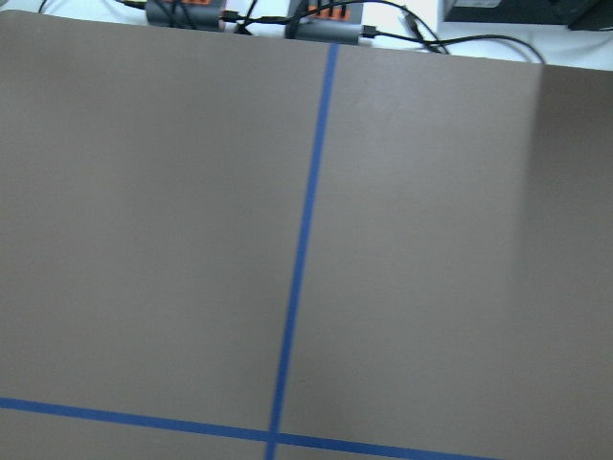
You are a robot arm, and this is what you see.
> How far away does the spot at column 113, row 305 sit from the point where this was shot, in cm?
It's about 44.6 cm away.
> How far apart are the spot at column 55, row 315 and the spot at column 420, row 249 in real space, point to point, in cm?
Somewhere around 37.5 cm.
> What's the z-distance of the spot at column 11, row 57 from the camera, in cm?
Maybe 46.6 cm.
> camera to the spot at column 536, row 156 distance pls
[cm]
That's 45.1 cm.
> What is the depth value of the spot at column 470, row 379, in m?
It's roughly 0.436 m from the lens.
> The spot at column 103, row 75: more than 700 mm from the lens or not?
no
